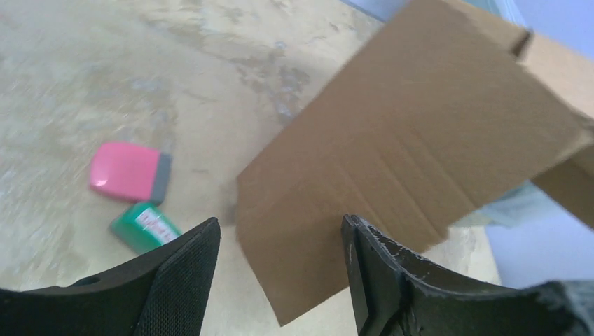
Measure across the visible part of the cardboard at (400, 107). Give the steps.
Actual size ≈ 10.8 cm
Endpoints: (377, 33), (443, 238)
Size in pixels = √((443 - 377)² + (238 - 33)²) = 215 px
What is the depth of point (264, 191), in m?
0.19
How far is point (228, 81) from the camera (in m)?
0.34
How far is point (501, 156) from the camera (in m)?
0.12
